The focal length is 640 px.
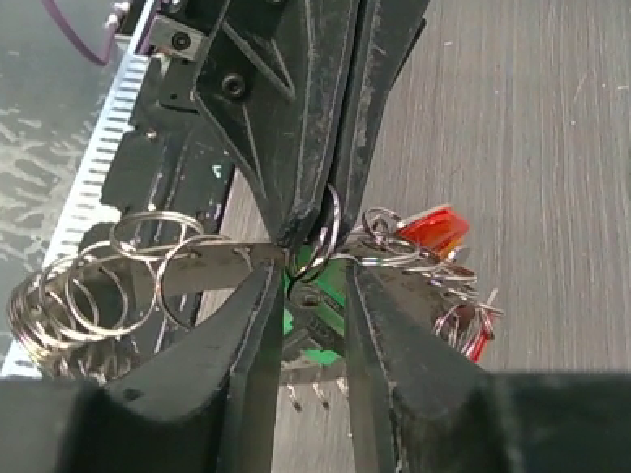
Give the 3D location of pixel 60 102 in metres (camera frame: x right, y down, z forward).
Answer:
(-0.229, -0.121, 0.568)

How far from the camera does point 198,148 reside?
0.55 meters

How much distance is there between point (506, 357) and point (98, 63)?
44.0 centimetres

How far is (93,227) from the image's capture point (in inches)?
20.36

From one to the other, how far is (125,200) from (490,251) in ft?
0.99

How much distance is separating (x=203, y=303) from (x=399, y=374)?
0.42m

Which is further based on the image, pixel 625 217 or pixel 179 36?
pixel 625 217

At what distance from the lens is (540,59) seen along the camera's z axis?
59.4 centimetres

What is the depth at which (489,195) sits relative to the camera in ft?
1.75

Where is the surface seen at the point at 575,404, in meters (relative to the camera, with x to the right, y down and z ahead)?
(0.014, 0.009, 0.034)

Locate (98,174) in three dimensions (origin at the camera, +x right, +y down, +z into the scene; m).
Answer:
(-0.184, -0.053, 0.538)

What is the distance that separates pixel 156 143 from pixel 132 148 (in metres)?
0.02

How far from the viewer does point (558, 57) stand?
1.953ft

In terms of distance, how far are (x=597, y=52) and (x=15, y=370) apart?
22.65 inches

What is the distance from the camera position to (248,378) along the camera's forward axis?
0.09 meters

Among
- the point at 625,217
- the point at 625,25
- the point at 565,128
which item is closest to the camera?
the point at 625,217

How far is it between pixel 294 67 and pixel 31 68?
507mm

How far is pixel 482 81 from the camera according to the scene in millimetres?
583

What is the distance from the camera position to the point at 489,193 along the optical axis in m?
0.53

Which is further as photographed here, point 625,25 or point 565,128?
point 625,25

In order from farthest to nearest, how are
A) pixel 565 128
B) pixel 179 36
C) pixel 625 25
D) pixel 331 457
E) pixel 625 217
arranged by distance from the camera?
pixel 625 25, pixel 565 128, pixel 625 217, pixel 331 457, pixel 179 36

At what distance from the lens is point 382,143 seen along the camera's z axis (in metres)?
0.56
